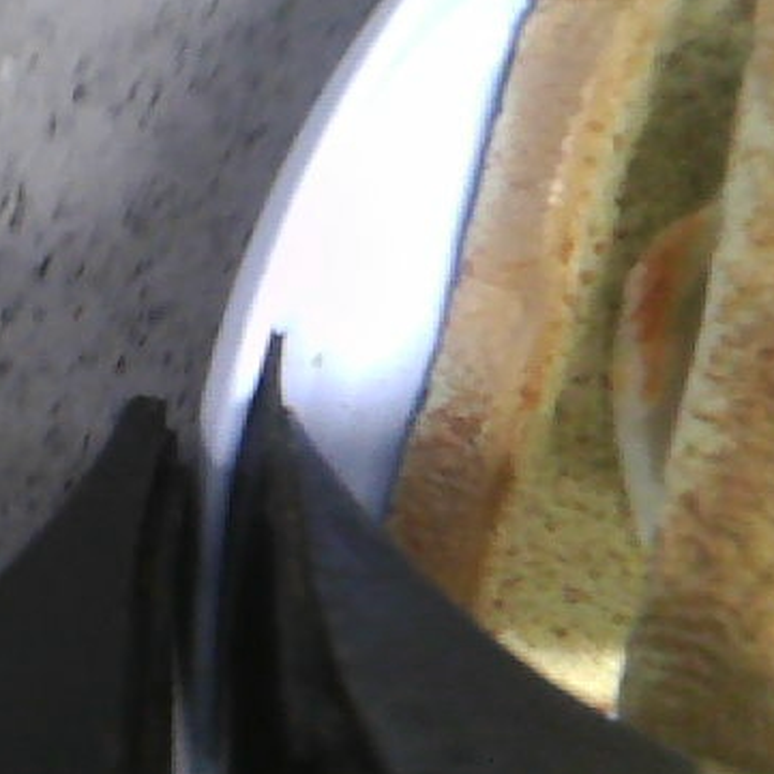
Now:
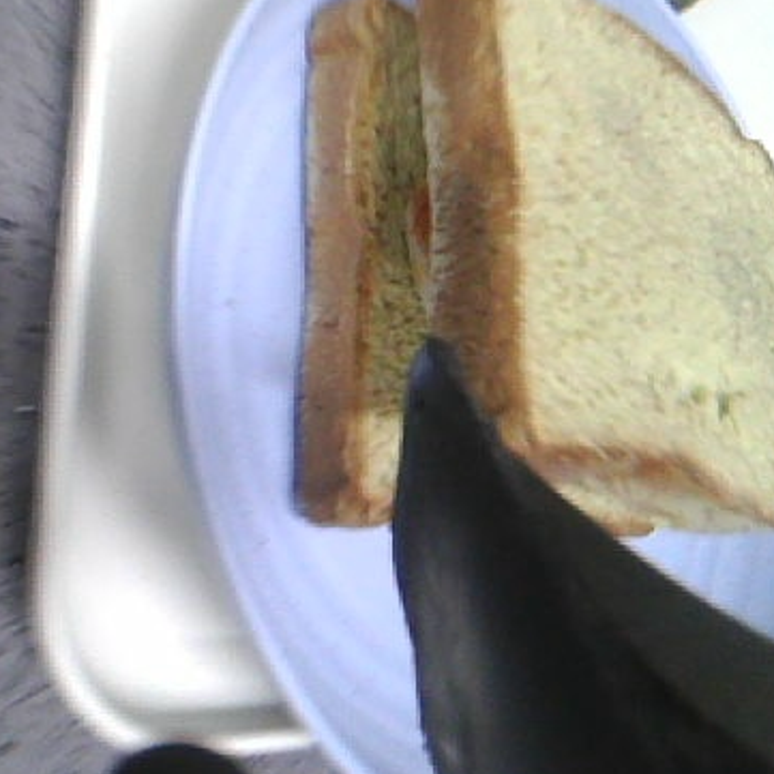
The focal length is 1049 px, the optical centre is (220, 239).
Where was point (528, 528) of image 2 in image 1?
on the gripper
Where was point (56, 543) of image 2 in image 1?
out of view
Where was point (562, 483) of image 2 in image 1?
out of view
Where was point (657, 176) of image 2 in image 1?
out of view
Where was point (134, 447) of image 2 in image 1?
out of view
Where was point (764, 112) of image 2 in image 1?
out of view
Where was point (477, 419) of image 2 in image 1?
on the gripper
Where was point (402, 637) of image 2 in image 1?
out of view
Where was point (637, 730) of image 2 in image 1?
on the gripper
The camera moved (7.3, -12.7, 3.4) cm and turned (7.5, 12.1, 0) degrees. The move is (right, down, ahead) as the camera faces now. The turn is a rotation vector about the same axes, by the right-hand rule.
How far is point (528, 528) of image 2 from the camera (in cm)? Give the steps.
Same point in image 1: it moves with the camera, so can't triangulate
Depth ≈ 8.9 cm
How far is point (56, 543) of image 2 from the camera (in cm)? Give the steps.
Same point in image 1: out of view, so can't triangulate
Depth ≈ 20.1 cm
